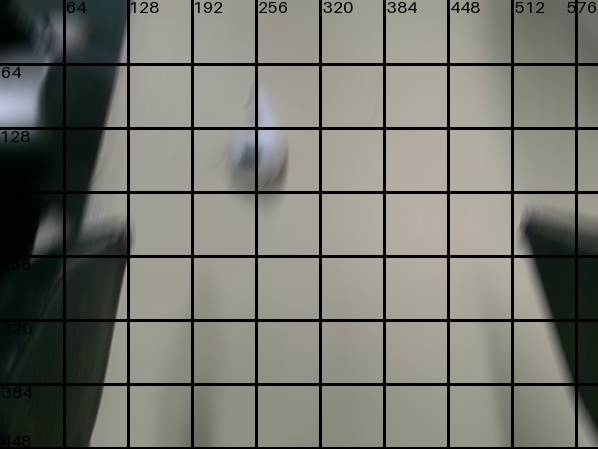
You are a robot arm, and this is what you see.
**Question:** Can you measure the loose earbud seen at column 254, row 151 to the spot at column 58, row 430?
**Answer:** 9.2 cm

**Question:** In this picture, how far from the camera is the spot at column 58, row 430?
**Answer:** 7.2 cm

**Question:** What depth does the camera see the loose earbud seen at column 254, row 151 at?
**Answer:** 15.0 cm

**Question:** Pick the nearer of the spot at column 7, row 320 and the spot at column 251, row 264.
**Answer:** The spot at column 7, row 320

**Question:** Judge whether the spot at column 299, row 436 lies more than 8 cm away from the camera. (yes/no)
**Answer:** Yes

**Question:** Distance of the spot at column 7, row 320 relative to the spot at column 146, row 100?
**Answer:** 11.8 cm

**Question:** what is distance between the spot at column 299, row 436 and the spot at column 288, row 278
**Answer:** 3.8 cm

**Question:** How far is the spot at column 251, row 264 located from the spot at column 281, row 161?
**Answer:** 2.9 cm

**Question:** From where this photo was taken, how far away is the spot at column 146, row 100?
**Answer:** 17.1 cm

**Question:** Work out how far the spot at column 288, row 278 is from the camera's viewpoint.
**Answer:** 15.0 cm

